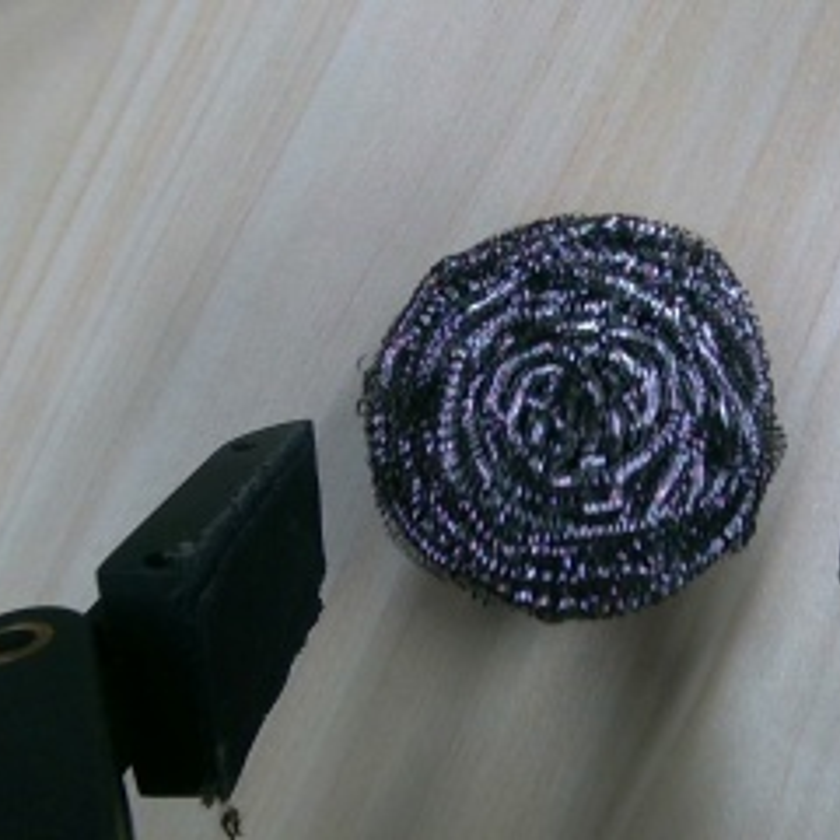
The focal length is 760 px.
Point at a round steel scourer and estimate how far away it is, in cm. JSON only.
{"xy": [575, 442], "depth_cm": 9.7}
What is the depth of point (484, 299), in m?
0.101
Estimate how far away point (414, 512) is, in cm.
10.2
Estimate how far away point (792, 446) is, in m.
0.136
